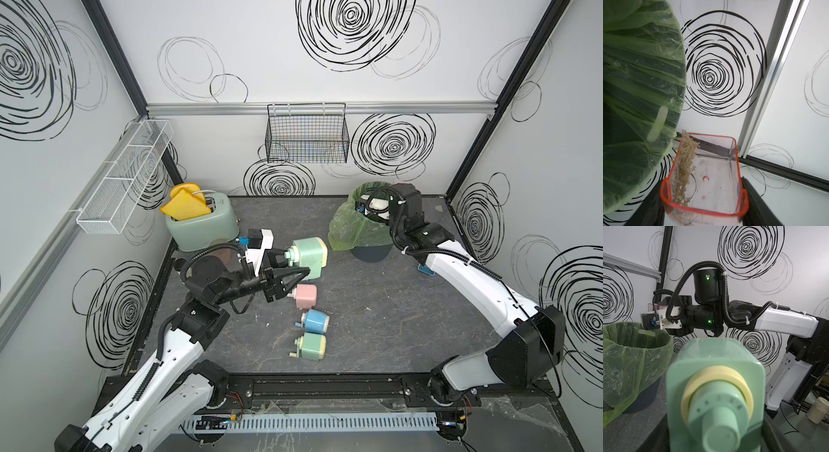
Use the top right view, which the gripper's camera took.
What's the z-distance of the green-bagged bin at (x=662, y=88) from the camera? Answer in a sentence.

The scene depth at the green-bagged bin at (x=662, y=88) is 8.2 inches.

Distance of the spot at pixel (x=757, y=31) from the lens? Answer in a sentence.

The image puts the spot at pixel (x=757, y=31) at a depth of 12.9 inches.

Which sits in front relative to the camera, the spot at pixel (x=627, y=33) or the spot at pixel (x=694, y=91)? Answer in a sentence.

Of the spot at pixel (x=627, y=33) and the spot at pixel (x=694, y=91), the one in front from the camera's view is the spot at pixel (x=627, y=33).

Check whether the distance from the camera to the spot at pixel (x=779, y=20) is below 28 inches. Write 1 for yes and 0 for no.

1

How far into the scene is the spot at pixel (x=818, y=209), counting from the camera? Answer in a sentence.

The range from the camera to the spot at pixel (x=818, y=209) is 19.4 inches.

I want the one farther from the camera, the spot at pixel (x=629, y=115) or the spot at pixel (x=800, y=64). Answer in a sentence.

Of the spot at pixel (x=629, y=115) and the spot at pixel (x=800, y=64), the one sitting further away is the spot at pixel (x=800, y=64).

